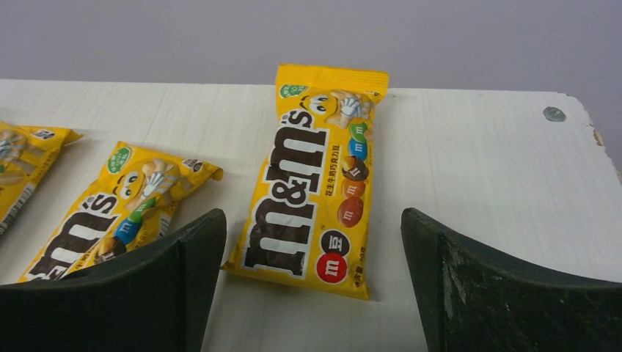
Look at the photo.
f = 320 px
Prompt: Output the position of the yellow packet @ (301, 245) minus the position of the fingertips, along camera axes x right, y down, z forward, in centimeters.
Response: [-0.5, 1.2, -1.3]

